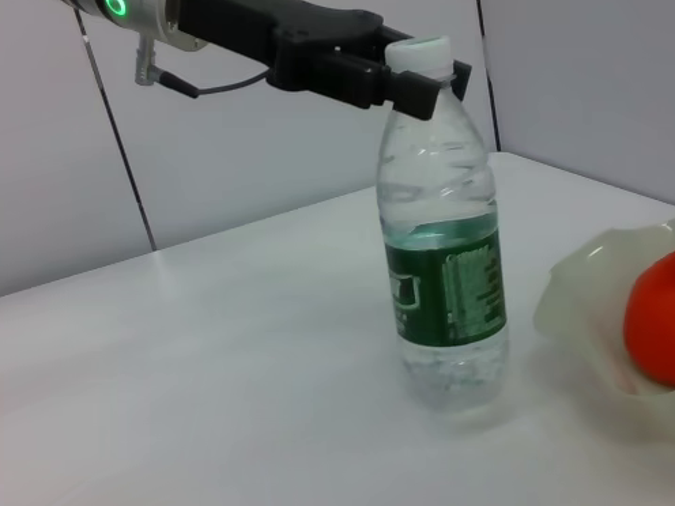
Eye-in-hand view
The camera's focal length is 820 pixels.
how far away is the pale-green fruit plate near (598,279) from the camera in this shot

~47.8 cm

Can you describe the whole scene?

A black robotic gripper reaches in from the top left and is around the neck of a clear plastic bottle with a white cap and a green label. The bottle is over a plain white surface with pale panels behind it. A whitish dish with something round and red in it is partly visible on the right.

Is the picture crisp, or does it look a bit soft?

The picture looks a bit soft, and the small print on the label is hard to read.

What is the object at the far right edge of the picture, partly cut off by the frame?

It is a pale, whitish bowl or dish with a round red object in it.

